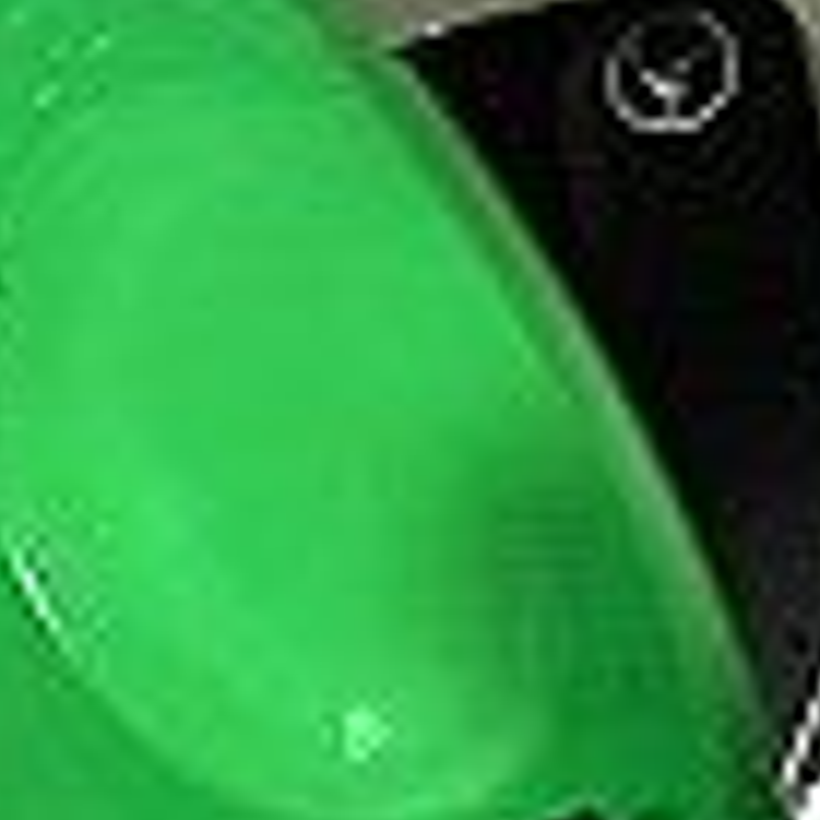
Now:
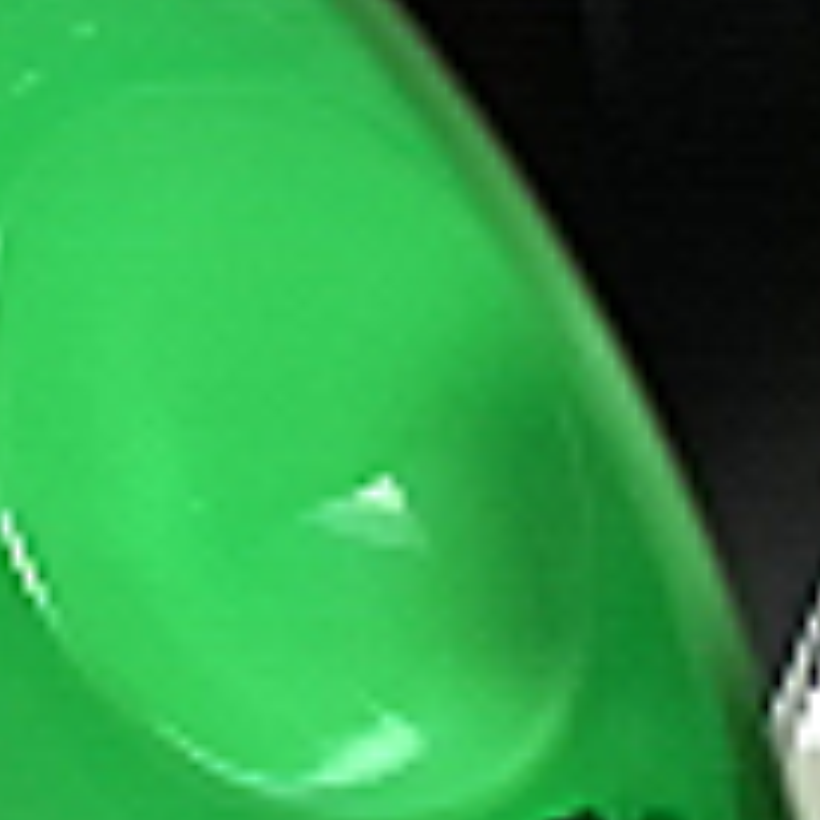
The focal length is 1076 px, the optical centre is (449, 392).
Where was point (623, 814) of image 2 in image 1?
on the gripper
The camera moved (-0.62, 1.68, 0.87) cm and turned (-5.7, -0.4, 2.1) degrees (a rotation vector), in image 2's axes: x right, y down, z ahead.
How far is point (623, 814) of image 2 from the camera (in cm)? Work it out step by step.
Same point in image 1: it moves with the camera, so can't triangulate
Depth ≈ 12.3 cm
